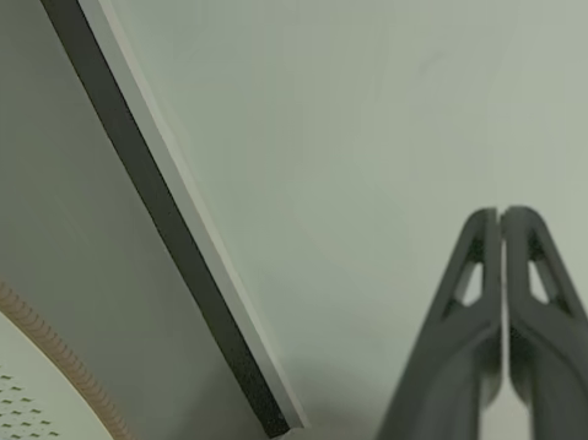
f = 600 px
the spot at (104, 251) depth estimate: 0.737 m
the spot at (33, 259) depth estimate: 0.660 m
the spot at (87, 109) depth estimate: 0.728 m
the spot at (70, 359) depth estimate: 0.480 m
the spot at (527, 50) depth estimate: 0.532 m
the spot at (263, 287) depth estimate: 0.824 m
